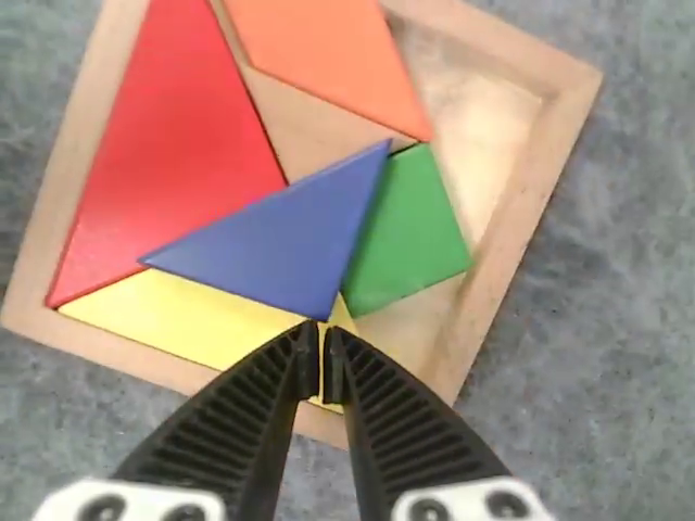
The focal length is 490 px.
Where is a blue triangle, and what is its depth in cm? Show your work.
Location: (283, 239)
Opposite edges: (263, 198), (321, 321)
Size in the image = √((321 - 263)² + (321 - 198)²) = 136 px
True size ≈ 3.6 cm
Distance = focal length × true size / size in the image = 490 × 3.6 / 136 = 13.0 cm
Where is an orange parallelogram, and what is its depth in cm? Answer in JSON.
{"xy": [325, 49], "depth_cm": 12.6}
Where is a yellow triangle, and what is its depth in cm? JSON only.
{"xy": [185, 320], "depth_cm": 13.7}
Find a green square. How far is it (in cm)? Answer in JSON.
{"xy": [406, 232], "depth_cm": 13.2}
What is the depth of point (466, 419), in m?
0.15
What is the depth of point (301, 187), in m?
0.13
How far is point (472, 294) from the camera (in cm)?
13.7
